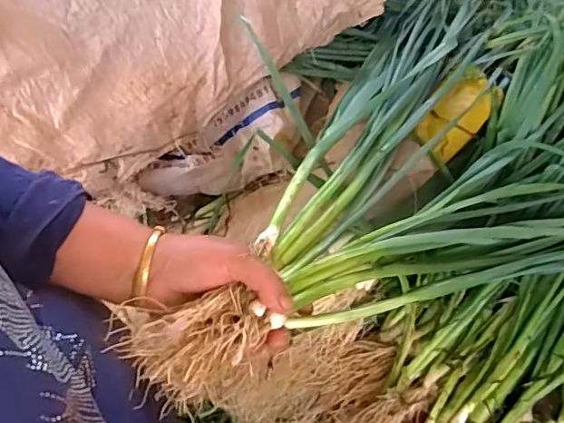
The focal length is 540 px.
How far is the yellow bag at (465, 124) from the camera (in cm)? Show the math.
Edges: (433, 158), (501, 90)
Real size: about 10.5 cm
Size in the image = sqrt((501 - 433)^2 + (158 - 90)^2) = 96 px
Depth = focal length * real size / size in the image = 540 * 10.5 / 96 = 59.1 cm
